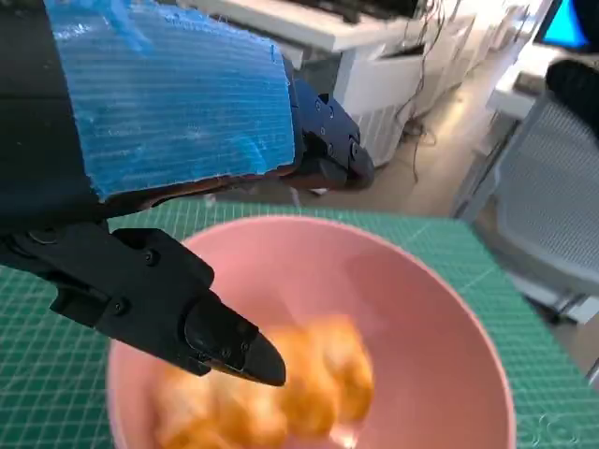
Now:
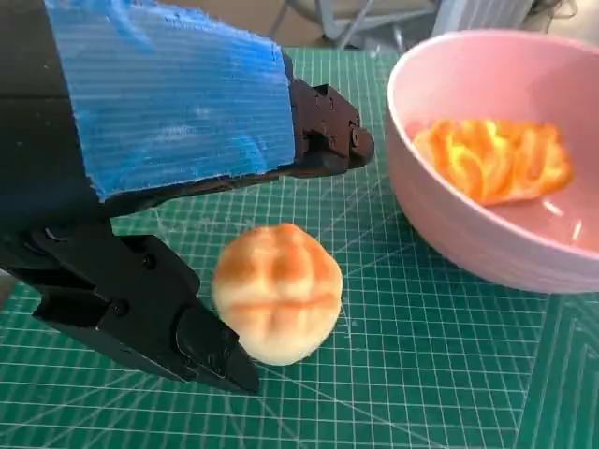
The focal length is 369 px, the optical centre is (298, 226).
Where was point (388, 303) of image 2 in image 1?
out of view
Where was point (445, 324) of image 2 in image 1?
out of view
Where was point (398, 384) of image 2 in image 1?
out of view
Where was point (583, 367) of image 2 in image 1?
out of view
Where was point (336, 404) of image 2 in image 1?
out of view
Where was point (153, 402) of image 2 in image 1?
out of view
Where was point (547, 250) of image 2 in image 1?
out of view
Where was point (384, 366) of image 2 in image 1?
out of view
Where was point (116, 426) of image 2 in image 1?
out of view
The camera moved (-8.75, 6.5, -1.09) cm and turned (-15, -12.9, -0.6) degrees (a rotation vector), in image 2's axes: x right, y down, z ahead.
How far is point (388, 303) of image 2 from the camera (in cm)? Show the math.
In image 1: out of view, so can't triangulate
Estimated depth ≈ 22.9 cm
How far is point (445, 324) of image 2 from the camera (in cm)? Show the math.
In image 1: out of view, so can't triangulate
Estimated depth ≈ 22.2 cm
